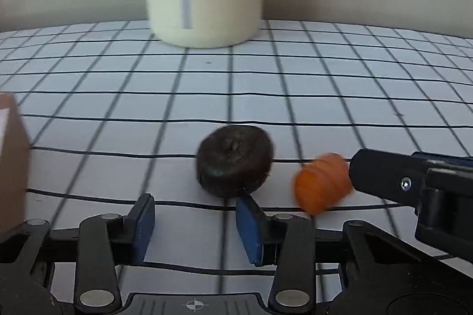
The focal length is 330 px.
Determine the physical width of the dark brown wrinkled fruit at (233, 161).
Best guess: 3.9 centimeters.
For this image, determine the depth of the dark brown wrinkled fruit at (233, 161).
Close to 16.2 centimeters.
